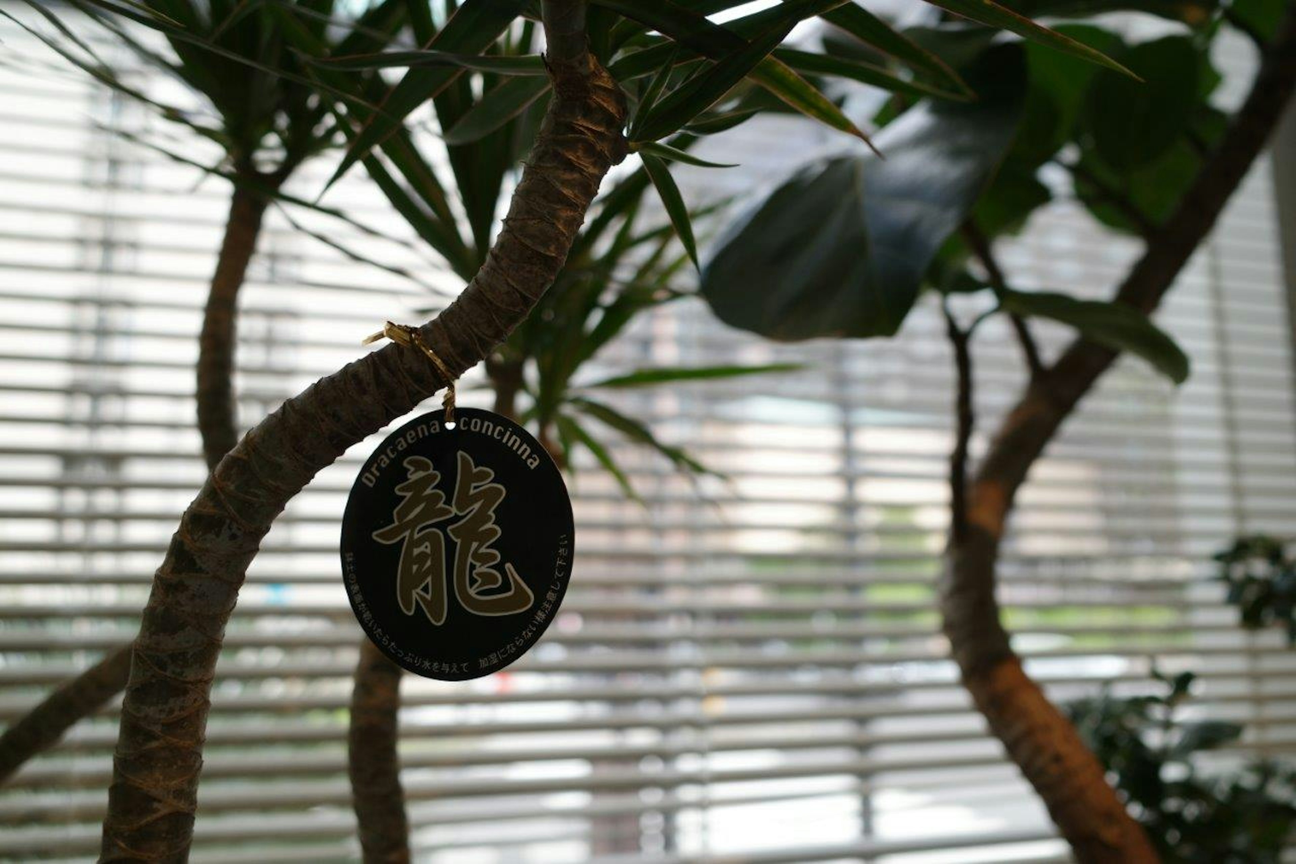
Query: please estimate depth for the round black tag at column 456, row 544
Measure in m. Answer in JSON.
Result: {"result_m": 0.456}
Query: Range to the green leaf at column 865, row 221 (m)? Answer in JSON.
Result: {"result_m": 0.650}
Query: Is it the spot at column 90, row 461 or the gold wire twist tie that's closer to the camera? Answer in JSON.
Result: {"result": "gold wire twist tie"}
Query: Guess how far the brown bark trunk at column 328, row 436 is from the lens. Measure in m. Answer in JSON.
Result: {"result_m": 0.417}
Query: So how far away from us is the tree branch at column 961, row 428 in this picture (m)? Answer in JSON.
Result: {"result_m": 0.695}
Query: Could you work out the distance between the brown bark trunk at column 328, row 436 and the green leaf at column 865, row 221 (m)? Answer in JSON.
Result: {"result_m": 0.312}
